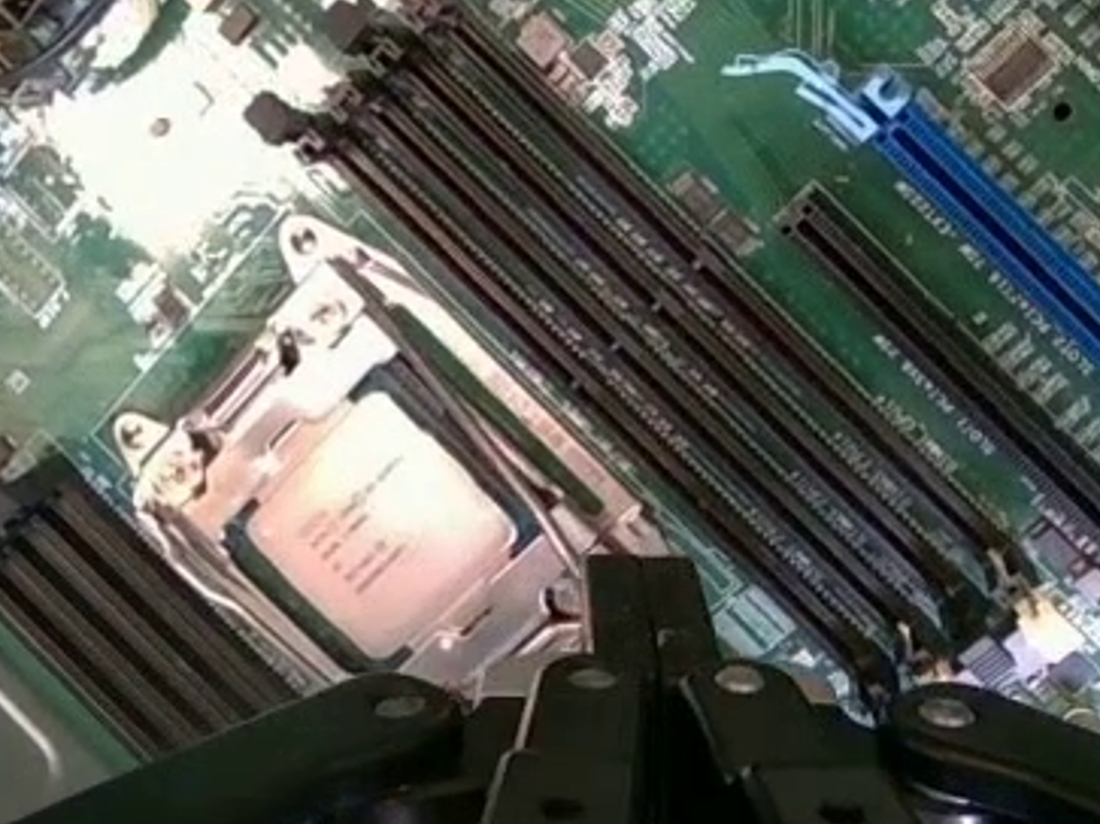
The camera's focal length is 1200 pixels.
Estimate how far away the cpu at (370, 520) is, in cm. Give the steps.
Physical size ≈ 4.0 cm
Opposite edges: (307, 453), (453, 607)
Size in pixels = √((453 - 307)² + (607 - 453)²) = 212 px
Distance = focal length × physical size / size in pixels = 1200 × 4.0 / 212 = 22.6 cm
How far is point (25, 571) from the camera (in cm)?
24.7
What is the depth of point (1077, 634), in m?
0.186
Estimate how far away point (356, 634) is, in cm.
22.8
